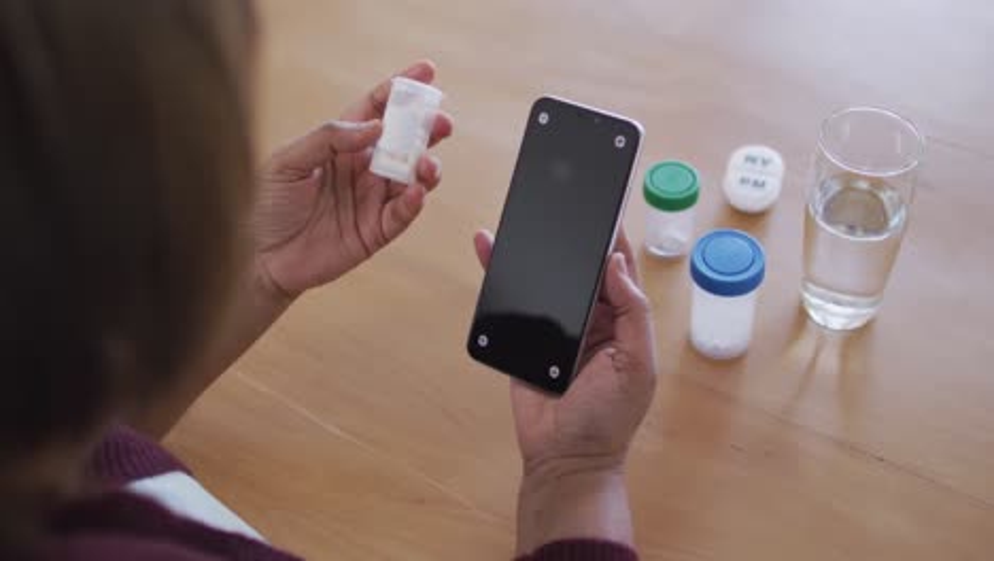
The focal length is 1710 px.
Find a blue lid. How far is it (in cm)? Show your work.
Position in the image: (727, 262)
Edge pixels: (691, 260), (765, 266)
Size in the image = sqrt((765 - 691)**2 + (266 - 260)**2) = 74 px
Actual size ~ 4.2 cm
Distance from the camera = focal length * actual size / size in the image = 1710 * 4.2 / 74 = 97.1 cm
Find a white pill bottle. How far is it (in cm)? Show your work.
Position in the image: (725, 292)
Edge pixels: (718, 358), (731, 230)
Size in the image = sqrt((731 - 718)**2 + (358 - 230)**2) = 129 px
Actual size ~ 7.3 cm
Distance from the camera = focal length * actual size / size in the image = 1710 * 7.3 / 129 = 96.8 cm
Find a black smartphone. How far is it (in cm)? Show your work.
Position in the image: (553, 243)
Edge pixels: (519, 379), (589, 107)
Size in the image = sqrt((589 - 519)**2 + (379 - 107)**2) = 281 px
Actual size ~ 15.9 cm
Distance from the camera = focal length * actual size / size in the image = 1710 * 15.9 / 281 = 96.8 cm
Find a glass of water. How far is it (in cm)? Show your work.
Position in the image: (857, 213)
Edge pixels: (833, 328), (878, 109)
Size in the image = sqrt((878 - 833)**2 + (328 - 109)**2) = 224 px
Actual size ~ 13.1 cm
Distance from the camera = focal length * actual size / size in the image = 1710 * 13.1 / 224 = 100.0 cm
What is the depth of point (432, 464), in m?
0.971
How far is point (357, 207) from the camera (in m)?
1.059
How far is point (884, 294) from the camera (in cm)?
101.4
